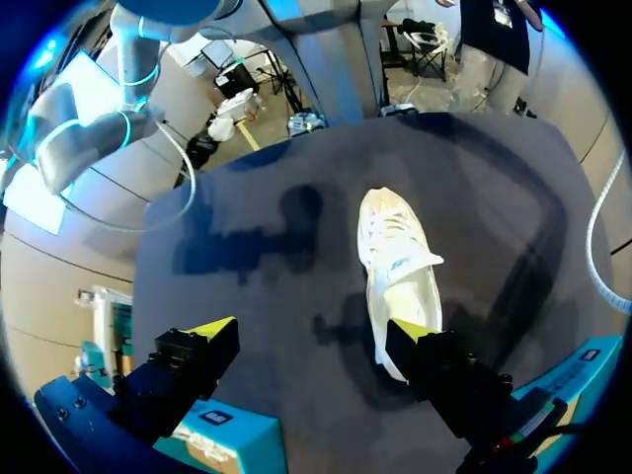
<question>Figure out whether the spot at (321, 343) or the spot at (327, 104) is nearer the camera.</question>
<answer>The spot at (321, 343) is nearer.</answer>
<question>Checking: how far is the spot at (341, 166) from my camera right now, in mm? A rough figure will do.</question>
<answer>I'd say 416 millimeters.</answer>
<question>Work out how far the spot at (245, 241) is from the spot at (386, 181). (Unit: mm) A rough figure will do.</question>
<answer>approx 317 millimeters</answer>
<question>What's nearer the camera in this picture, the spot at (386, 181) or the spot at (245, 241)?</question>
<answer>Going with the spot at (386, 181).</answer>
<question>depth of the spot at (326, 149) relative to the spot at (278, 328), how much more
(Unit: mm) A rough figure will do.</question>
<answer>Just about 90 millimeters.</answer>
<question>Distance between the spot at (327, 104) and the spot at (321, 343) please
(Unit: mm) A rough figure will do.</question>
<answer>The distance is about 808 millimeters.</answer>
